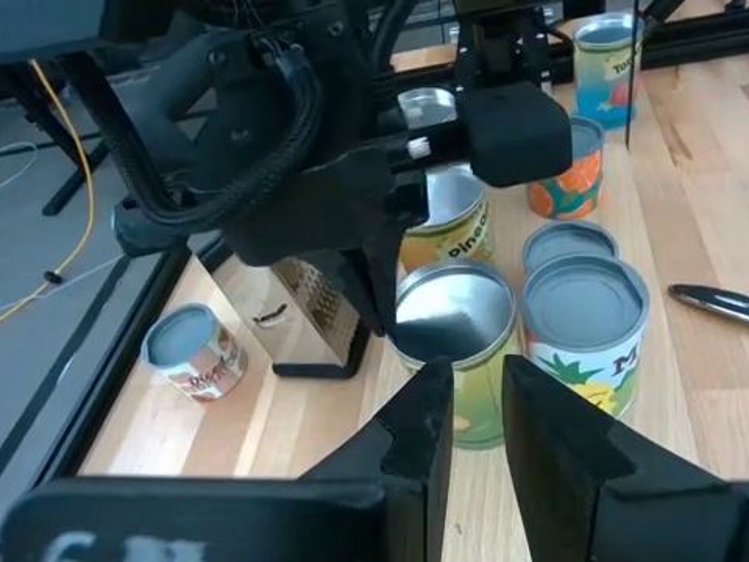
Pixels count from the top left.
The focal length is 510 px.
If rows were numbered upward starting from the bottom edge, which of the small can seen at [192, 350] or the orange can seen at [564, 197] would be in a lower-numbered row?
the small can

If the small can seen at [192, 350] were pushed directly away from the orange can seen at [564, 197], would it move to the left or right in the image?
left

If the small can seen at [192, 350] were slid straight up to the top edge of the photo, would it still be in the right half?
no

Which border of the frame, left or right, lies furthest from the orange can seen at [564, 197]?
left

